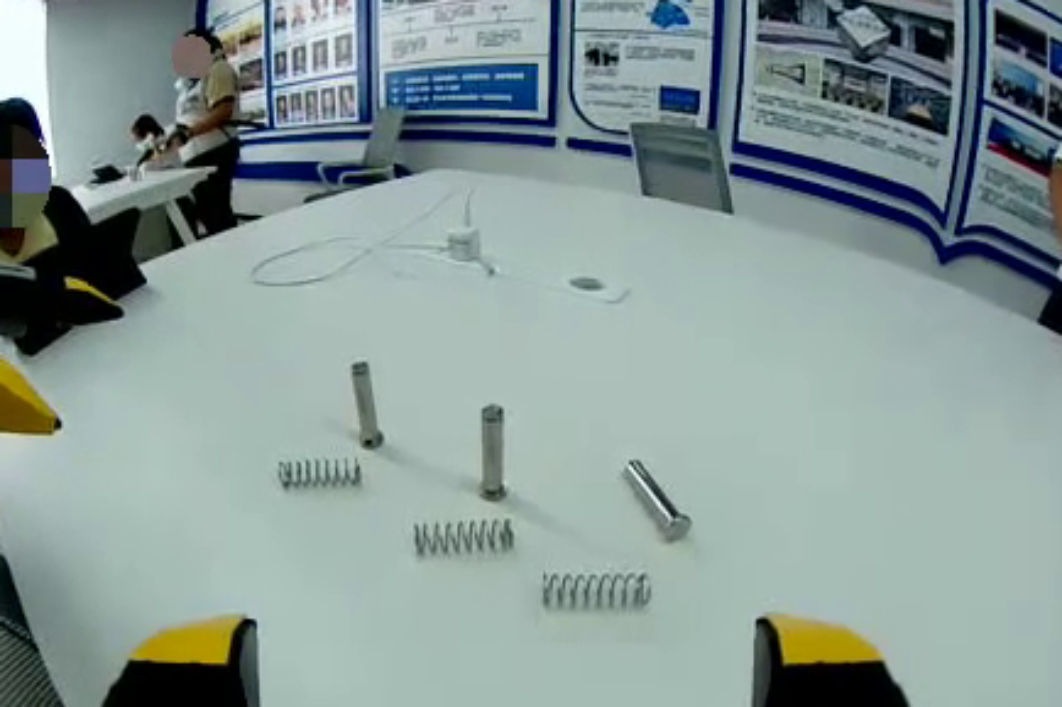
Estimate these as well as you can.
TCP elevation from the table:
94 millimetres.
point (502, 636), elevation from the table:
0 millimetres.
